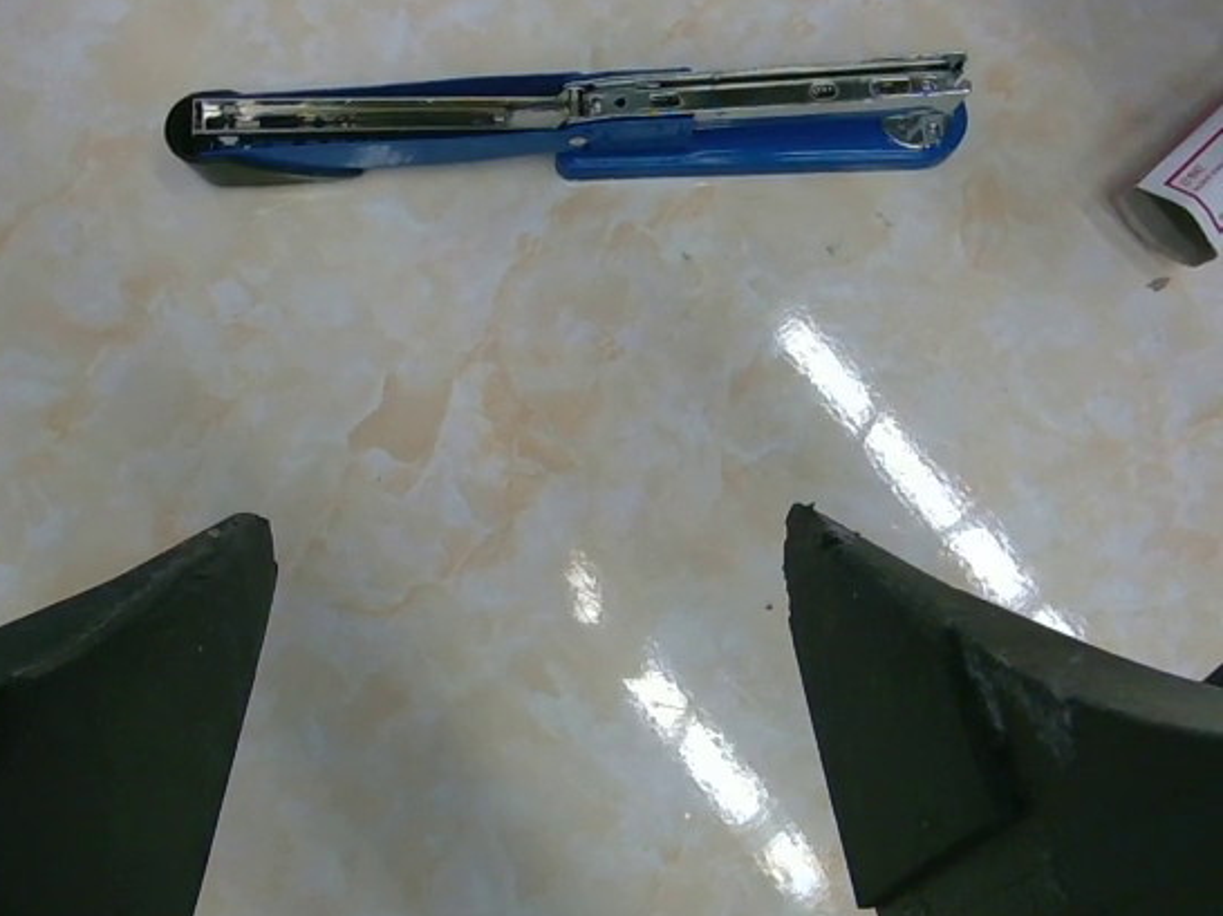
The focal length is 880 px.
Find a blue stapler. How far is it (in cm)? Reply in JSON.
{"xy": [888, 113], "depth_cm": 31.0}
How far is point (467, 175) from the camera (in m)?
0.328
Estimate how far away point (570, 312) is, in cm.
32.0
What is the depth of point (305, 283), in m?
0.322
